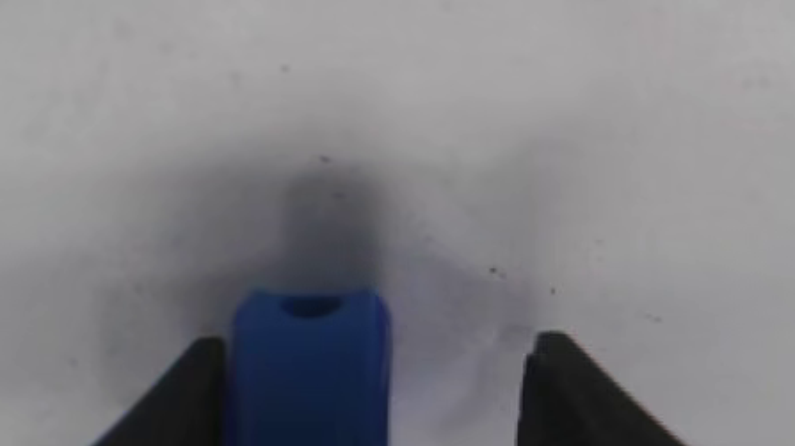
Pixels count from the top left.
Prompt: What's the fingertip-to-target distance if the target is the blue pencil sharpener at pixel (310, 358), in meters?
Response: 0.021m

